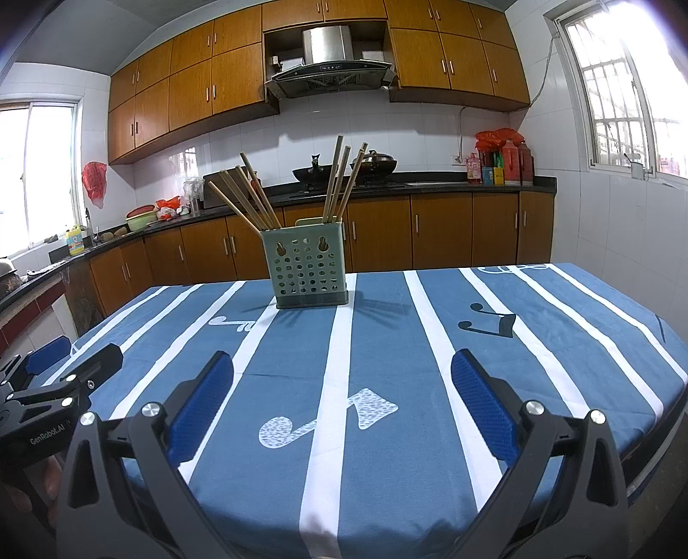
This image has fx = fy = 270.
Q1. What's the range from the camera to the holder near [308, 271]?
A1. 43.8 centimeters.

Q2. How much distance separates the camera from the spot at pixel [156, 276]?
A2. 165.9 centimeters.

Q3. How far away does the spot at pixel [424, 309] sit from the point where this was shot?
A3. 41.1 centimeters.

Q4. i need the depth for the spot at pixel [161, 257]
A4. 160.6 centimeters.

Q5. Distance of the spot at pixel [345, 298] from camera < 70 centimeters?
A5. Yes.

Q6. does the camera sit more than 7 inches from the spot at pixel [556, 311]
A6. Yes.

